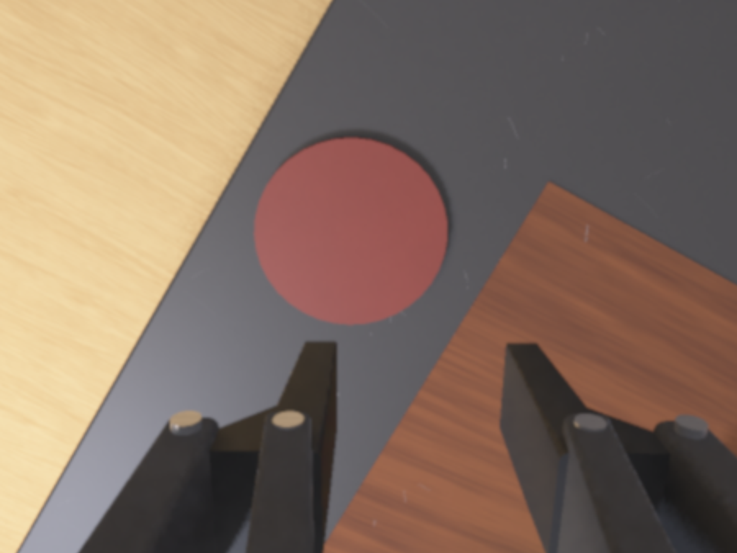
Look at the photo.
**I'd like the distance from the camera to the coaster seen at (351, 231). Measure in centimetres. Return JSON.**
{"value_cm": 34.8}

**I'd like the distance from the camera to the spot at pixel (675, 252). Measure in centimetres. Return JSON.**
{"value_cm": 36.1}

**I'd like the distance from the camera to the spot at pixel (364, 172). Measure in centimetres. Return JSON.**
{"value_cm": 33.8}

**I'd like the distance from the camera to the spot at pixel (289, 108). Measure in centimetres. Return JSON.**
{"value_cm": 33.0}

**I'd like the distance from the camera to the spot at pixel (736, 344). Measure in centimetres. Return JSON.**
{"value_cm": 38.2}

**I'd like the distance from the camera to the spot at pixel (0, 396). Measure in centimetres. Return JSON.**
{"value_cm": 115.7}

